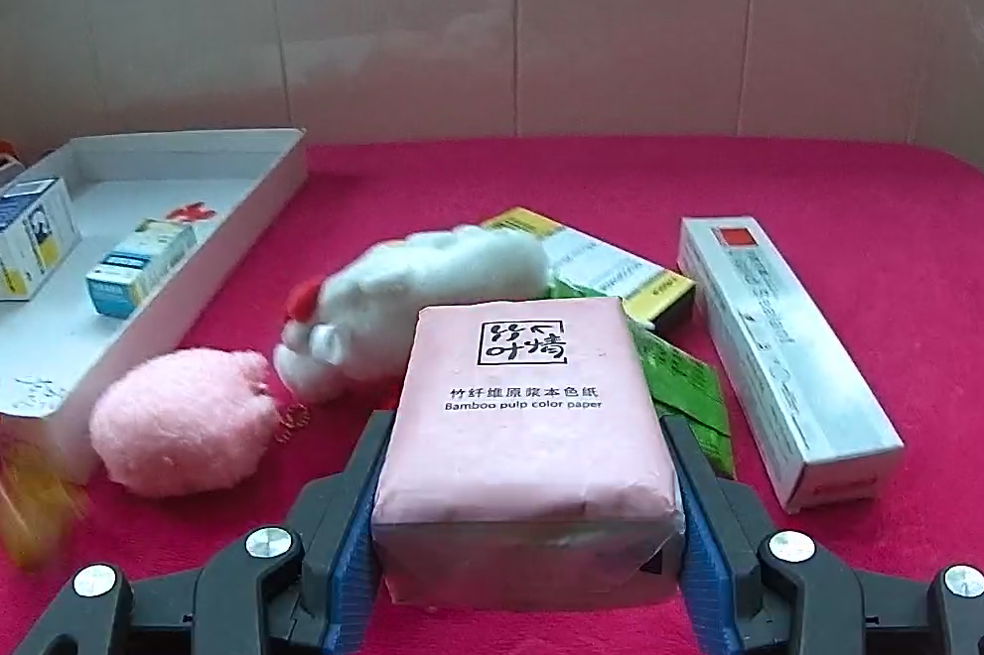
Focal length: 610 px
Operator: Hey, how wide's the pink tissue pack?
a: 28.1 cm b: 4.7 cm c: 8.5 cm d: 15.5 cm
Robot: b
